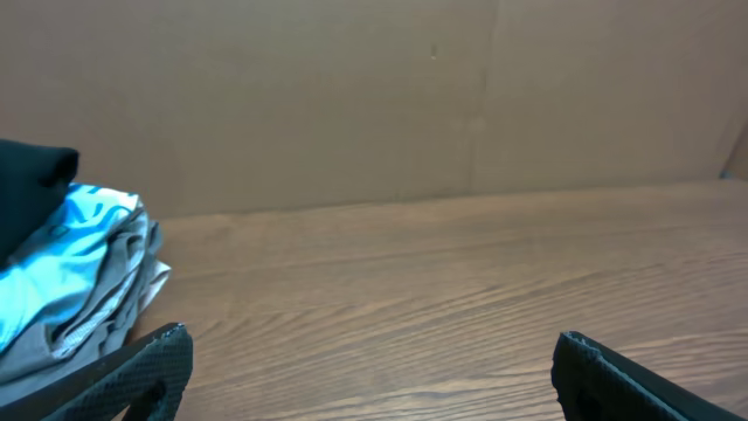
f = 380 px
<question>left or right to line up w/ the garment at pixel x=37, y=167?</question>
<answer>left</answer>
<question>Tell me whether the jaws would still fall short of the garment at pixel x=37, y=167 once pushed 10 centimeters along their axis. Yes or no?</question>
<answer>yes</answer>
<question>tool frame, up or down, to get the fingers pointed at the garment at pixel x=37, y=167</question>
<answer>down</answer>
